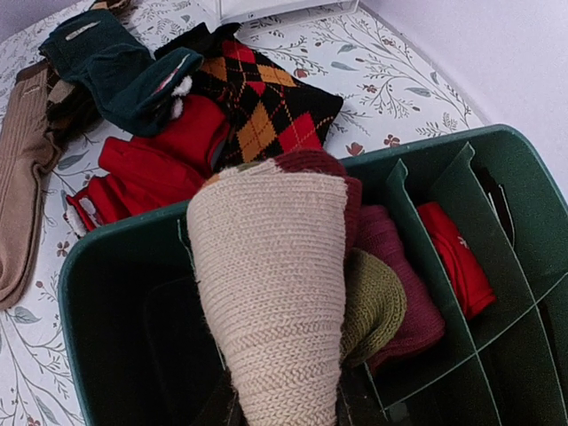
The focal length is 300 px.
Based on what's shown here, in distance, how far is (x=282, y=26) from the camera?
0.329m

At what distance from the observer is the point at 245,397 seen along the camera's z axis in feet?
0.198

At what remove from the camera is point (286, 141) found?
238 millimetres

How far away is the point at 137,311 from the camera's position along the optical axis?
17.5 cm

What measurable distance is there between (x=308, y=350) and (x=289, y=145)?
19.4 cm

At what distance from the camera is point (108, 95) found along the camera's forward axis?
0.731 feet

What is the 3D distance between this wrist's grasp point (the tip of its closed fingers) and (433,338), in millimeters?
90

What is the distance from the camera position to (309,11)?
34.3cm

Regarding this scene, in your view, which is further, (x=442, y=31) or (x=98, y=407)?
(x=442, y=31)

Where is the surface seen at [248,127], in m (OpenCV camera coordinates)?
(-0.031, -0.069, 0.244)

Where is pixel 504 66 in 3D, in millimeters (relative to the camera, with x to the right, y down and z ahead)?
(254, -168, 260)

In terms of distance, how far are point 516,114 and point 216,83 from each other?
339mm

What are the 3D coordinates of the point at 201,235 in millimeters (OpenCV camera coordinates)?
(-24, 7, 84)

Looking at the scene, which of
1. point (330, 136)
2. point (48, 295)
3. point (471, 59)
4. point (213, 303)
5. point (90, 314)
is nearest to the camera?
point (213, 303)

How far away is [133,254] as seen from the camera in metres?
0.144

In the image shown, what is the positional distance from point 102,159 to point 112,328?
0.372 ft

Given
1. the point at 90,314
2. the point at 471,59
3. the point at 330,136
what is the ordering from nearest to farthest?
the point at 90,314, the point at 330,136, the point at 471,59

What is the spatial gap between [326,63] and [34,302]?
14.17 inches

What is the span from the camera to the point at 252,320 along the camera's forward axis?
6.7cm

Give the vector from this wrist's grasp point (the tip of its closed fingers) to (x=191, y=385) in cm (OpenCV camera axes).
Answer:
(-6.2, 6.0, 7.3)

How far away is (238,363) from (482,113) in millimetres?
387

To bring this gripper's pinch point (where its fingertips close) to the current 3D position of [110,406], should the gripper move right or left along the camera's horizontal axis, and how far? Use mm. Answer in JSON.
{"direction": "left", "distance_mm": 81}

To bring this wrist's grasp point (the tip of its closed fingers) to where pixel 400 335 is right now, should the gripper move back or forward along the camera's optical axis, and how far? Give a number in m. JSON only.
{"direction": "forward", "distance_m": 0.042}

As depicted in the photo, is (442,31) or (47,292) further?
(442,31)

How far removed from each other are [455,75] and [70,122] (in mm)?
443

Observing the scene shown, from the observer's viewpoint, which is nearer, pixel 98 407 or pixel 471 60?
pixel 98 407

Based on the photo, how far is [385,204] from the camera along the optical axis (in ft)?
0.567
